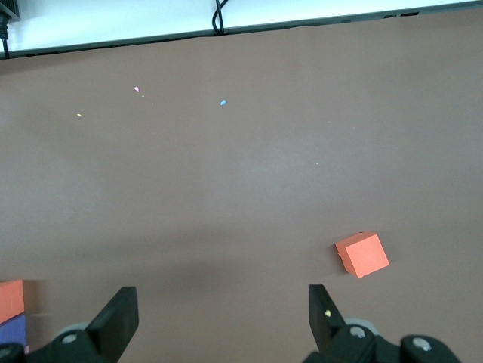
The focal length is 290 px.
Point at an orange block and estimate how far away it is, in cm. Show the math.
Position in the image: (361, 251)
Endpoints: (342, 262), (381, 245)
Size in the image = √((381 - 342)² + (262 - 245)²) = 43 px
Physical size ≈ 7.6 cm
Distance from the camera = focal length · physical size / size in the image = 290 · 7.6 / 43 = 51.3 cm
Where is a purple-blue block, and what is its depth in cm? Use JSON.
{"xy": [12, 329], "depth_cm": 53.3}
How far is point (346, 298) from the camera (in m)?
0.565
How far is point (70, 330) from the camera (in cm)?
10.7
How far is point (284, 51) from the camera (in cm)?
58.8
